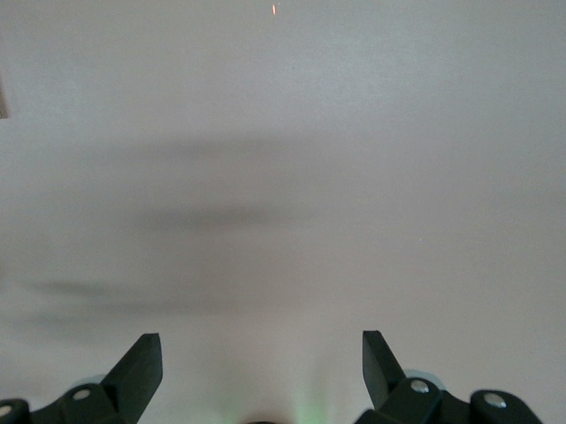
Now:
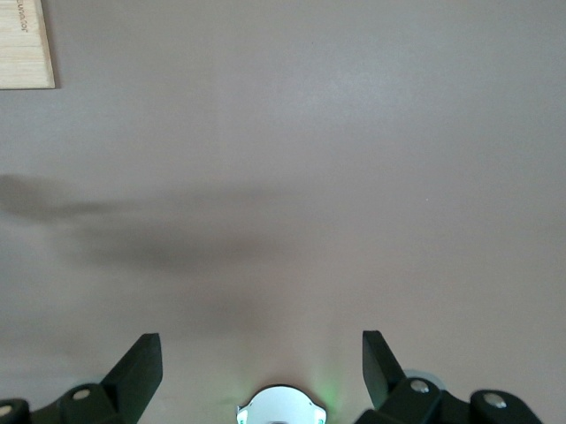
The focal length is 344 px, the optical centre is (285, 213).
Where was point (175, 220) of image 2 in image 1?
[145, 260]
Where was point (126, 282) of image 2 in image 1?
[96, 322]
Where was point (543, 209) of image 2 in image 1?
[544, 249]
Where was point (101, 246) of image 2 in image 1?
[66, 285]
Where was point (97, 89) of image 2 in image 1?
[50, 119]
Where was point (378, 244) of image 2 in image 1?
[366, 284]
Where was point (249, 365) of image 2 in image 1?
[230, 402]
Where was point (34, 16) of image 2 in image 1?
out of view
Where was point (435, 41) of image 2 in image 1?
[433, 67]
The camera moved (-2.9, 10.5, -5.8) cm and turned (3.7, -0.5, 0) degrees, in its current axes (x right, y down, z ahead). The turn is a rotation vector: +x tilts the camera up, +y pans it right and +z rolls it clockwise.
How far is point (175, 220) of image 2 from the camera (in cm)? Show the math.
Same point in image 1: (145, 260)
Lens distortion: small
With the camera's turn undone = (145, 260) rotated by (-3.7, 0.5, 0) degrees = (147, 283)
Disparity in y = 283 - 220 = 63 px
Pixels from centre = 283 - 213 = 70 px
Depth = (focal length × move down - pixels from centre × move ahead) / disparity = (344 × 10.5 - 70 × (-5.8)) / 63 = (3612 - (-406)) / 63 = 4018 / 63 = 63.8 cm
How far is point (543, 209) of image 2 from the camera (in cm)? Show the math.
Same point in image 1: (544, 249)
Lens distortion: small
With the camera's turn undone = (544, 249) rotated by (-3.7, 0.5, 0) degrees = (551, 272)
Disparity in y = 272 - 209 = 63 px
Pixels from centre = 272 - 213 = 59 px
Depth = (focal length × move down - pixels from centre × move ahead) / disparity = (344 × 10.5 - 59 × (-5.8)) / 63 = (3612 - (-342.2)) / 63 = 3954.2 / 63 = 62.8 cm
